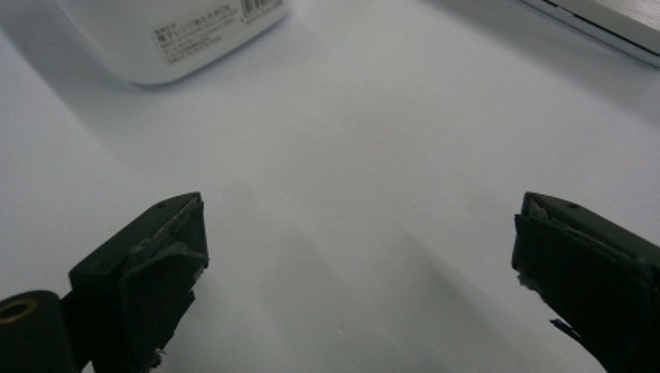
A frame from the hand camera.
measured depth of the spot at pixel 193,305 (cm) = 11.5
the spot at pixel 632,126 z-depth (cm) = 15.8
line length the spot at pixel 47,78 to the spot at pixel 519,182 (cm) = 22.3
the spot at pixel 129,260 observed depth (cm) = 6.1
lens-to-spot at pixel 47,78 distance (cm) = 16.2
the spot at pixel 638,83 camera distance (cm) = 17.2
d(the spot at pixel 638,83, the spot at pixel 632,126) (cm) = 3.2
